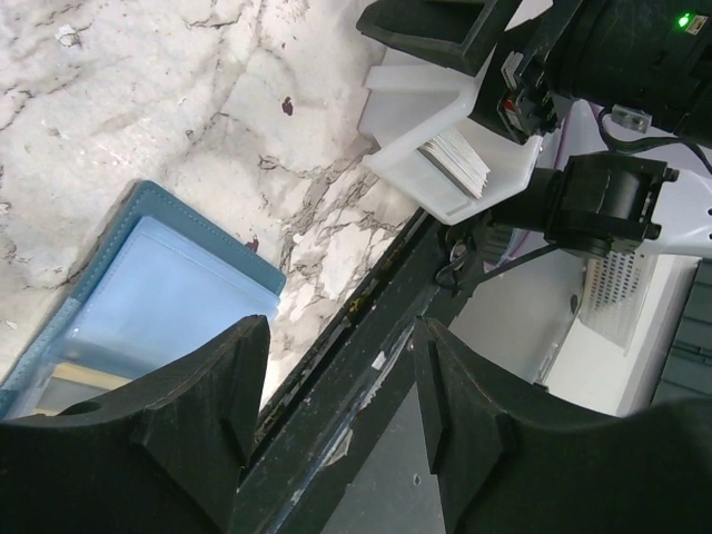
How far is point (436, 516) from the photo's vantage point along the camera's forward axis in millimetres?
582

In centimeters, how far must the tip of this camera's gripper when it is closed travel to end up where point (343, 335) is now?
18.7

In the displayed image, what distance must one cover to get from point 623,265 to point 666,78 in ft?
2.301

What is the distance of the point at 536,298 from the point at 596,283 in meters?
0.257

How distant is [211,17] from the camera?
195 mm

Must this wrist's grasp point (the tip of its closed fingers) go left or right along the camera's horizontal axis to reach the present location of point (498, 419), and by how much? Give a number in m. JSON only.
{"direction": "right", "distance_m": 0.028}

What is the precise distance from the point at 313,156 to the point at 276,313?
0.096 meters

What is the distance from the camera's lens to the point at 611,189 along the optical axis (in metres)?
0.354

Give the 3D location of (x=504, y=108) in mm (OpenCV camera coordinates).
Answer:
(73, -83, 219)

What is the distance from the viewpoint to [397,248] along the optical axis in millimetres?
359

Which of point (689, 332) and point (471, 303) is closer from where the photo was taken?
point (471, 303)

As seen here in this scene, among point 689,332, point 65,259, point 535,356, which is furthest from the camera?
point 689,332

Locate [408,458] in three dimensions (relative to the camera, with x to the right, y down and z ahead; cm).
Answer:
(5.3, 20.2, 47.0)

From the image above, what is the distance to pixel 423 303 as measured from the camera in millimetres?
408

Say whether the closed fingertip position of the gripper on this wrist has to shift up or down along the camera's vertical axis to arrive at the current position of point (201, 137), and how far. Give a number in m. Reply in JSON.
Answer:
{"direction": "up", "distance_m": 0.083}

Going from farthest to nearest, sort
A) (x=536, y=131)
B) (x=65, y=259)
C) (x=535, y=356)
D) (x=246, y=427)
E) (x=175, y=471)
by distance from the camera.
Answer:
1. (x=535, y=356)
2. (x=536, y=131)
3. (x=65, y=259)
4. (x=246, y=427)
5. (x=175, y=471)

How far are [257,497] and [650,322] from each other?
8.374 ft

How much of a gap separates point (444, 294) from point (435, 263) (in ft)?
0.129

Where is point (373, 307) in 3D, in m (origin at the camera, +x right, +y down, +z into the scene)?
(0.011, 0.029, 0.355)

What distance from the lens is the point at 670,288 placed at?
2376 millimetres

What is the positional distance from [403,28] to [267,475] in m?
0.294

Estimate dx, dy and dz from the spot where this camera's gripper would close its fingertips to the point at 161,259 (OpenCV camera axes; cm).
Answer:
(-8.2, -2.4, 4.5)

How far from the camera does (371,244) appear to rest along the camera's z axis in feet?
1.078

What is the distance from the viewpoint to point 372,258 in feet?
1.097

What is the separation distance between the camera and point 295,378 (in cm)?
30.3

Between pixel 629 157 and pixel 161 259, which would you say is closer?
pixel 161 259
